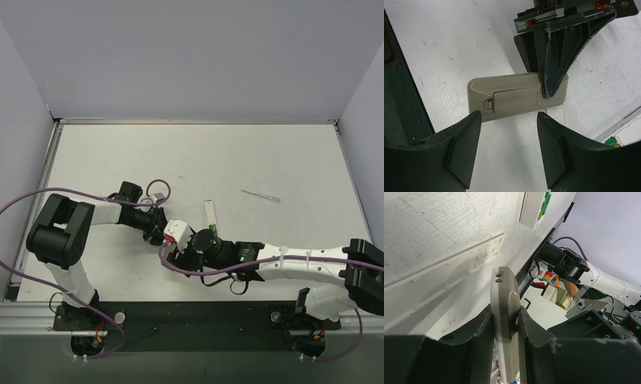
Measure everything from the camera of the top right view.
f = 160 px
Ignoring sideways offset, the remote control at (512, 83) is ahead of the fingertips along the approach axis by 4 cm.
